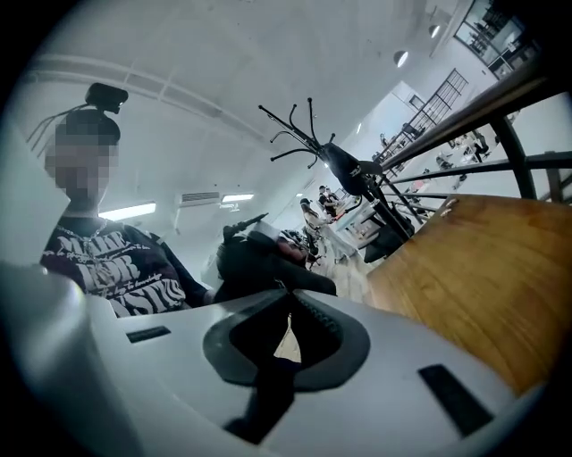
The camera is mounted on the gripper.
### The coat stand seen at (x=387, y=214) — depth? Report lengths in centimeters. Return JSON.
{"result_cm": 59}

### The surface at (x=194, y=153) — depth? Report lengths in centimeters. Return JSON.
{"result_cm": 208}

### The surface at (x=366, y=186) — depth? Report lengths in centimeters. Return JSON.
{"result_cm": 57}

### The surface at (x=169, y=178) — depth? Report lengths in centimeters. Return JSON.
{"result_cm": 199}

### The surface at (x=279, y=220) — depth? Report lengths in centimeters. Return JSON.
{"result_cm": 532}

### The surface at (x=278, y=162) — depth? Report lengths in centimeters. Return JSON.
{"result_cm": 411}

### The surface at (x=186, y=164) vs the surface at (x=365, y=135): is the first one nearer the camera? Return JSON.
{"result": true}

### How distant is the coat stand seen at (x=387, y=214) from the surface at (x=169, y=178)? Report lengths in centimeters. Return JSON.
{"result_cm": 325}

